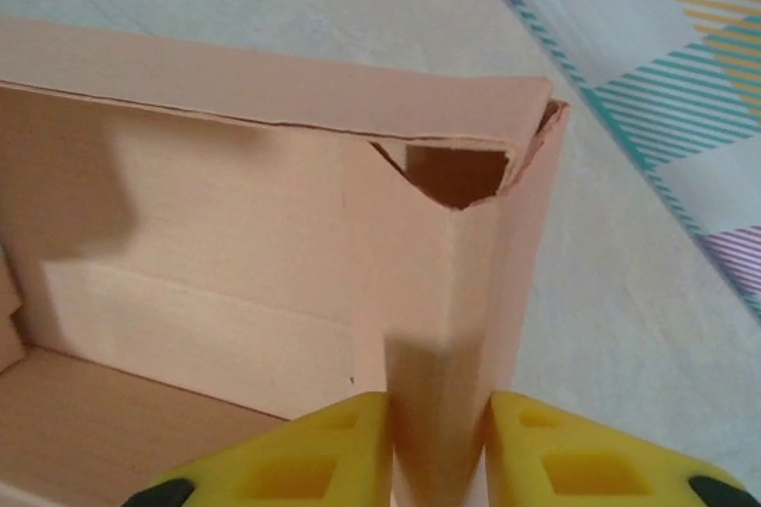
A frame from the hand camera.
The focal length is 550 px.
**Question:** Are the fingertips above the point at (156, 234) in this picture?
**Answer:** no

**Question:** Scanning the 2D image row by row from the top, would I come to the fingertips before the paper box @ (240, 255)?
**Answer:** no

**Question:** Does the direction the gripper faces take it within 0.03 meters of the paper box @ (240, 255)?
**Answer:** no

